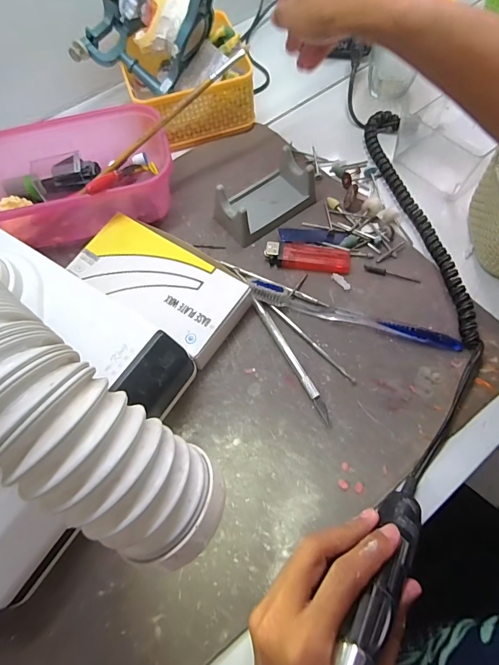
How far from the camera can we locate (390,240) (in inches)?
15.14

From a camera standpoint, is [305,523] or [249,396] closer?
[305,523]

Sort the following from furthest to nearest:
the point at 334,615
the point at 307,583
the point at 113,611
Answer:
the point at 113,611 > the point at 307,583 > the point at 334,615

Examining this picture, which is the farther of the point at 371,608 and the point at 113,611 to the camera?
the point at 113,611

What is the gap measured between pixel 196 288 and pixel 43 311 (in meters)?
0.119

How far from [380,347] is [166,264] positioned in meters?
0.201

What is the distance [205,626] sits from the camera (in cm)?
26.0

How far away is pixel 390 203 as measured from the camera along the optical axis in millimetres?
413

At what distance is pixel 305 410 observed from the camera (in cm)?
32.0

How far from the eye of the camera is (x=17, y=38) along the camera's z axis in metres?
0.433

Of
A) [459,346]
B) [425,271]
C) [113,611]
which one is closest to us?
[113,611]

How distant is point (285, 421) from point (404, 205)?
257 mm

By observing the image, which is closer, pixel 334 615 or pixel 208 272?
pixel 334 615

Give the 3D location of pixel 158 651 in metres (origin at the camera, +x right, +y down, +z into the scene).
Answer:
(-0.059, 0.208, 0.256)

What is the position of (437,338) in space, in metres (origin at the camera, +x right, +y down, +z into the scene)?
(0.159, 0.005, 0.334)

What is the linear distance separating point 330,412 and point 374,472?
0.179 ft

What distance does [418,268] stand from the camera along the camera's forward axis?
374 millimetres

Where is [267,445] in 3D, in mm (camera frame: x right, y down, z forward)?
(14, 89, 309)

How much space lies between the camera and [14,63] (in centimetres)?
44.7

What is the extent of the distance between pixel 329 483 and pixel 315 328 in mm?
130

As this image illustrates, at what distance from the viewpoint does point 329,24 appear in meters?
0.290

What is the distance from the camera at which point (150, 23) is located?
38.1cm

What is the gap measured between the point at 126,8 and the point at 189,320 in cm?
31.3
